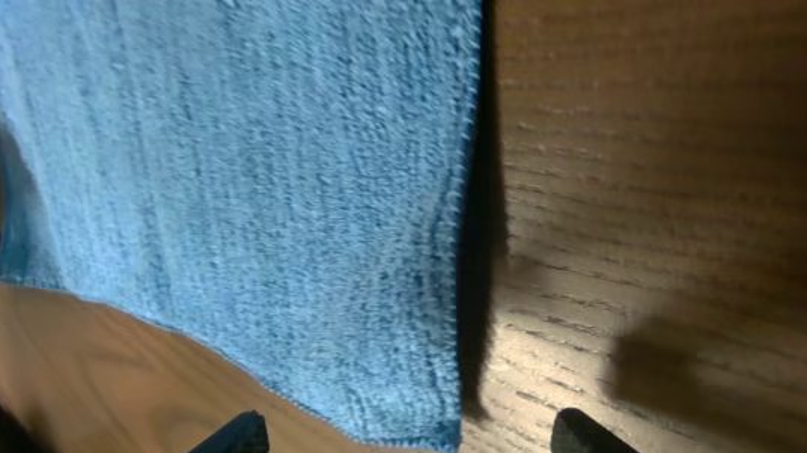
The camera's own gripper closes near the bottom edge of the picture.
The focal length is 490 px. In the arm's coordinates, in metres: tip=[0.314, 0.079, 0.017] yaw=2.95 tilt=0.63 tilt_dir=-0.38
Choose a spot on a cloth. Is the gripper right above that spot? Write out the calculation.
Cloth: at (235, 133)
Spot straight below the gripper: (468, 388)
Offset right in the image ≈ -0.084 m
Offset up in the image ≈ 0.056 m
Image right, in the arm's axes = (cos(yaw), sin(yaw)) = (cos(2.95), sin(2.95)) = (-0.982, 0.190)
Image up, in the arm's axes = (-sin(yaw), cos(yaw)) = (-0.190, -0.982)
Move = offset right × image right + offset up × image up = -0.084 × (-0.982, 0.190) + 0.056 × (-0.190, -0.982) = (0.072, -0.071) m
Goal = tip + move = (0.314, 0.079) + (0.072, -0.071) = (0.386, 0.008) m
Length of the move = √(0.072² + (-0.071)²) = 0.101 m
Lined up (within 0.02 m)? 0.101 ≥ 0.02, so no
